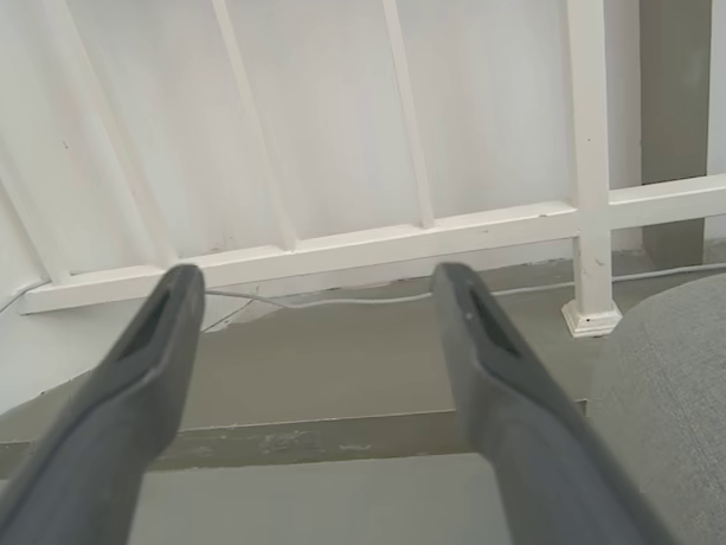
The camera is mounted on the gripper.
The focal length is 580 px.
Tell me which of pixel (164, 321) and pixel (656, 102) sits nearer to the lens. Pixel (164, 321).
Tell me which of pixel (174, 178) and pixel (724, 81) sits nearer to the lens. Pixel (724, 81).
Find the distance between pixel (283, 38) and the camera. 88.4 centimetres.
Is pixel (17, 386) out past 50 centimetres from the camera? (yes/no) Yes.
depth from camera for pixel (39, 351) 90.2 centimetres.
